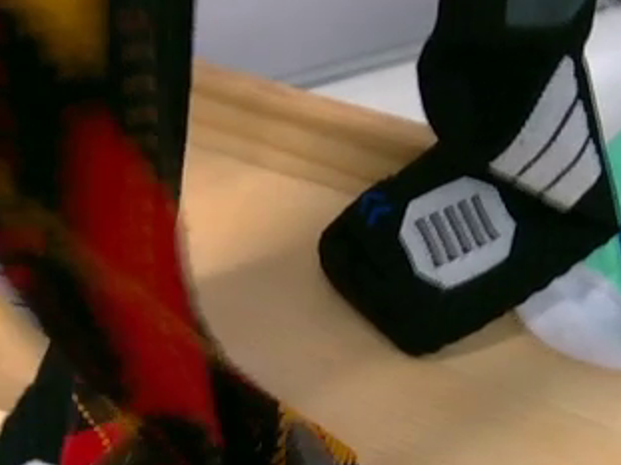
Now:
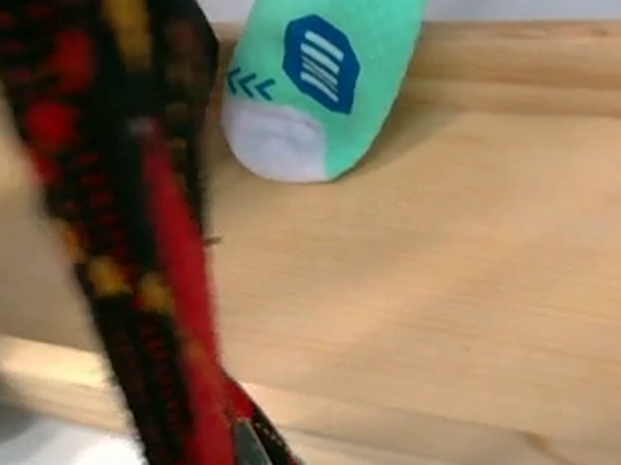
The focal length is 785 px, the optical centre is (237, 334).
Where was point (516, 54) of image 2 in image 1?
out of view
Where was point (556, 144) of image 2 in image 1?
out of view
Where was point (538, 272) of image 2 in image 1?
out of view
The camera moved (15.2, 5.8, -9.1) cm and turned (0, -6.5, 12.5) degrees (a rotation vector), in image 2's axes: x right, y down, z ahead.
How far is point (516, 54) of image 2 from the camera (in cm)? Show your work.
Match in image 1: out of view, so can't triangulate
Depth ≈ 38.1 cm
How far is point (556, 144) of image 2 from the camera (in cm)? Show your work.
Match in image 1: out of view, so can't triangulate
Depth ≈ 39.0 cm
